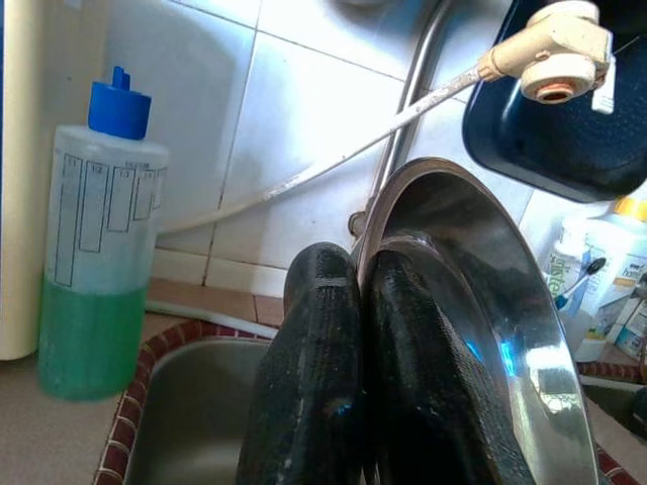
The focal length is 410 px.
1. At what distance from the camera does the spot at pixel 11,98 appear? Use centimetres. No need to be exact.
It's about 20 cm away.
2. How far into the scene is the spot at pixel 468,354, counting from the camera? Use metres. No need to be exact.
Depth: 0.07 m.
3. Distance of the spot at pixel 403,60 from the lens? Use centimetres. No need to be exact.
That's 43 cm.
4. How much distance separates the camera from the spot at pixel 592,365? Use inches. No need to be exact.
Estimated at 22 in.
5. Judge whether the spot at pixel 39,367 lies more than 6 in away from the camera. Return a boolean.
True
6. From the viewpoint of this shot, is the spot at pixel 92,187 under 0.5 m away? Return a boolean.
True
